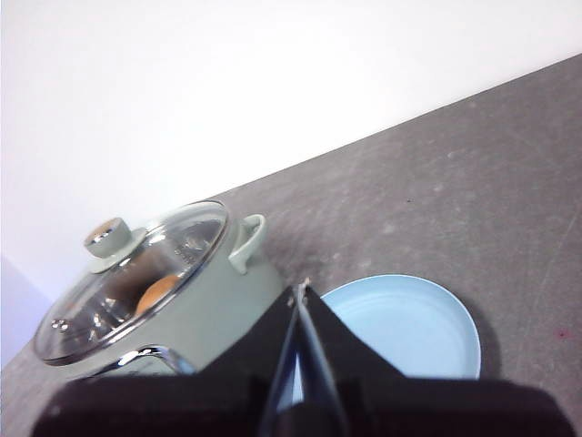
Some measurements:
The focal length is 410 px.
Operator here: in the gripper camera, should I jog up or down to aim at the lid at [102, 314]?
down

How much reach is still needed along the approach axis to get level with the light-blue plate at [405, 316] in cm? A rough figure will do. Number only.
21

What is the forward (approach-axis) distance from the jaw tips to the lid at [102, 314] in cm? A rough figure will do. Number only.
30

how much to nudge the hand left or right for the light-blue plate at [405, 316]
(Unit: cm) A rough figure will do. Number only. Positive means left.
-10

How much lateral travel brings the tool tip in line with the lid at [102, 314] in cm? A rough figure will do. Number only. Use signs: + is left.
+23

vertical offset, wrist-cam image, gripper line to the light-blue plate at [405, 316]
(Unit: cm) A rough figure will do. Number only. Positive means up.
-15

